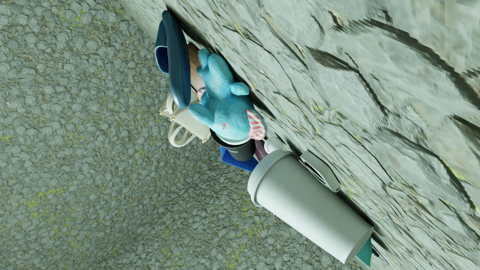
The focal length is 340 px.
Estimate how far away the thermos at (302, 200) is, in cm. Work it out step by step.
Opposite edges: (258, 164), (356, 255)
Physical span across the line of sight ≈ 25.1 cm
Span in the image = √((356 - 258)² + (255 - 164)²) = 134 px
Distance from the camera = focal length · physical span / span in the image = 340 · 25.1 / 134 = 63.7 cm
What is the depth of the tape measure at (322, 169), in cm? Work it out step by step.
Opposite edges: (303, 153), (340, 189)
Physical span across the line of sight ≈ 8.3 cm
Span in the image = √((340 - 303)² + (189 - 153)²) = 52 px
Distance from the camera = focal length · physical span / span in the image = 340 · 8.3 / 52 = 54.3 cm
